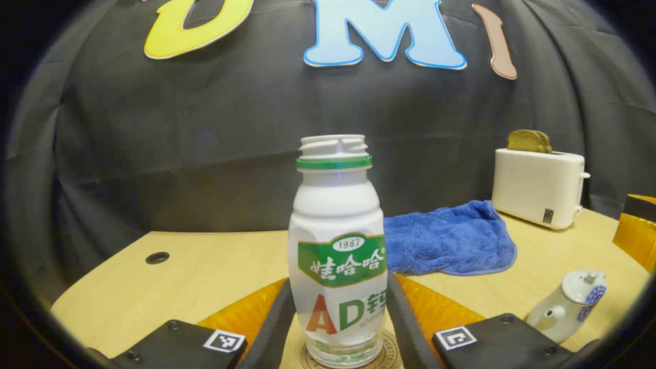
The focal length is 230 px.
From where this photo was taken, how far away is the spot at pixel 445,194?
roughly 0.501 m

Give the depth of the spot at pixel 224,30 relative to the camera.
roughly 0.339 m

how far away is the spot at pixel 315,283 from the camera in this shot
roughly 0.096 m

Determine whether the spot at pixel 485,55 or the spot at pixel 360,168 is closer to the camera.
the spot at pixel 360,168

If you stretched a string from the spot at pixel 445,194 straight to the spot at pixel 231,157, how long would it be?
roughly 0.490 m

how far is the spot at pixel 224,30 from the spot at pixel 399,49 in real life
roughly 0.387 m

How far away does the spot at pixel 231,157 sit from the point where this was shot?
roughly 0.421 m

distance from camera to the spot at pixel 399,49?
roughly 0.391 m

